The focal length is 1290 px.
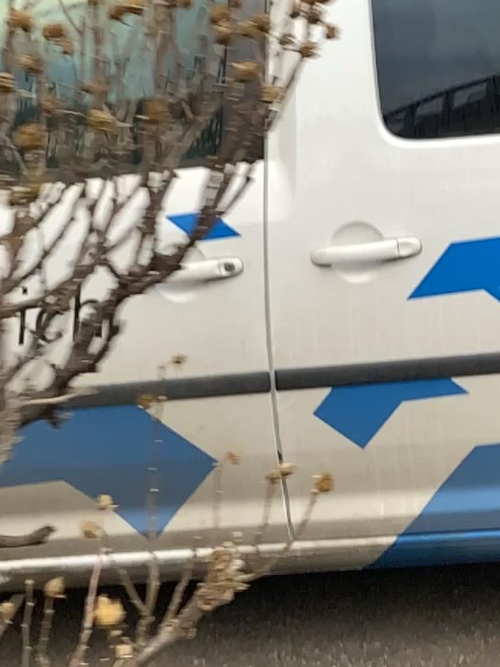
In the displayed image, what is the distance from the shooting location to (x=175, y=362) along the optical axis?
7.82 feet

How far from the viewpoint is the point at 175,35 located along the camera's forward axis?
1.12 metres

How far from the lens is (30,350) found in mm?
1102

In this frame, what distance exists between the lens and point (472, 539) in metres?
2.44

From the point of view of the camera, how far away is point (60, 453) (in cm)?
225

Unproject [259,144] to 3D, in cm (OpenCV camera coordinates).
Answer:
(1, -15, 103)

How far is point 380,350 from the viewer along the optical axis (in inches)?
92.7

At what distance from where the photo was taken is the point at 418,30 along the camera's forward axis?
2.26m

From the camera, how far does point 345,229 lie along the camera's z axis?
91.0 inches

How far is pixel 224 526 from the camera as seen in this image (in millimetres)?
1248
